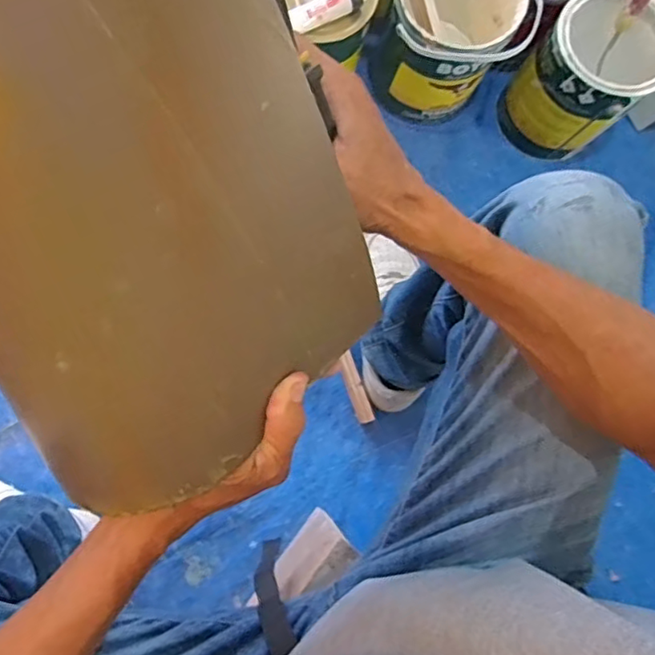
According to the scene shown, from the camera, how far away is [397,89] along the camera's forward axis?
87.6 centimetres

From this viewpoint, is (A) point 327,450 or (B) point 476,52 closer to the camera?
(B) point 476,52

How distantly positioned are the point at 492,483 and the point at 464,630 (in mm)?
166

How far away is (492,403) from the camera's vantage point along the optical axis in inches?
18.11

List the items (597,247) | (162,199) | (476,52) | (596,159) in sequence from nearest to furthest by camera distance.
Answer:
(162,199) < (597,247) < (476,52) < (596,159)

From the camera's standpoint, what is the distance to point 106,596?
0.324 meters

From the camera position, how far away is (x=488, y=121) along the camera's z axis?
985 millimetres

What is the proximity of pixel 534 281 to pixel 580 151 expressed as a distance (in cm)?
74.4

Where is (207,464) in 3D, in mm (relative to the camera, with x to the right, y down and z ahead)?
(-71, 78, 327)

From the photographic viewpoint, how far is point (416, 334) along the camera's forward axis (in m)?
0.689

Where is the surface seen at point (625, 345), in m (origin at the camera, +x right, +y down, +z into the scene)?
(0.172, 0.009, 0.366)

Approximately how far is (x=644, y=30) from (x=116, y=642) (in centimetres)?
97.8

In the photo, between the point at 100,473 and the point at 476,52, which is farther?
the point at 476,52

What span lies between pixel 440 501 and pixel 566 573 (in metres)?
0.111

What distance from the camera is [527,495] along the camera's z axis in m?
0.463

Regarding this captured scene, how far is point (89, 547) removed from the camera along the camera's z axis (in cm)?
34.3

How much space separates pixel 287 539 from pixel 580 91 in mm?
743

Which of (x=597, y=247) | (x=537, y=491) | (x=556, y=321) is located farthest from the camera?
(x=537, y=491)

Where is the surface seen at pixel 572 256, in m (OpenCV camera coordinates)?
(0.161, -0.050, 0.412)

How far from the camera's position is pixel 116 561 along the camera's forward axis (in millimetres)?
331

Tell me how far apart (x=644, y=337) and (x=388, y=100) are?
702mm

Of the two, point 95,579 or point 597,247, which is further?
point 597,247

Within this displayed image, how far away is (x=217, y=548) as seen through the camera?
83.2cm
